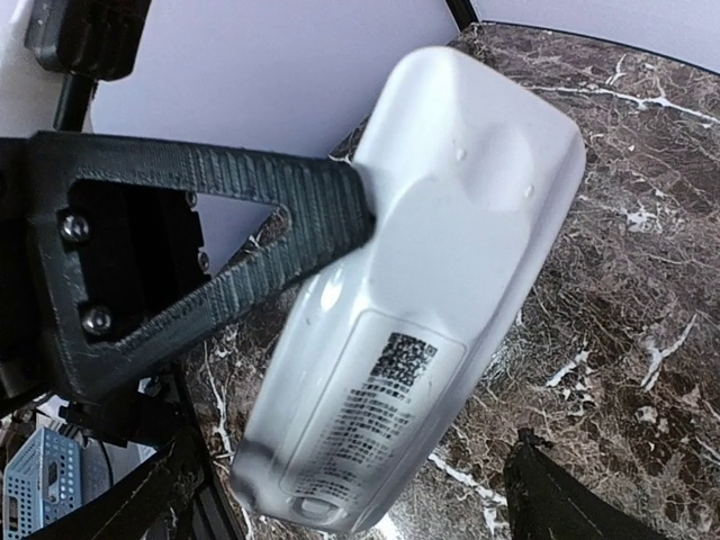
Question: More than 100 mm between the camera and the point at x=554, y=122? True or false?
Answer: False

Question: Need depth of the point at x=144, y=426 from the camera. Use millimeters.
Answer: In this image, the depth of the point at x=144, y=426 is roughly 368 mm.

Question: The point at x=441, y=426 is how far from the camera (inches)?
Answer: Looking through the camera, the point at x=441, y=426 is about 3.4 in away.

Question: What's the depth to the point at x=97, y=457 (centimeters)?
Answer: The point at x=97, y=457 has a depth from the camera of 49.4 cm.

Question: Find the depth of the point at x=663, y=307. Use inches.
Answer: From the lens, the point at x=663, y=307 is about 8.6 in away.

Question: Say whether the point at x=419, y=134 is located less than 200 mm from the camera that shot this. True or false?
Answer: True

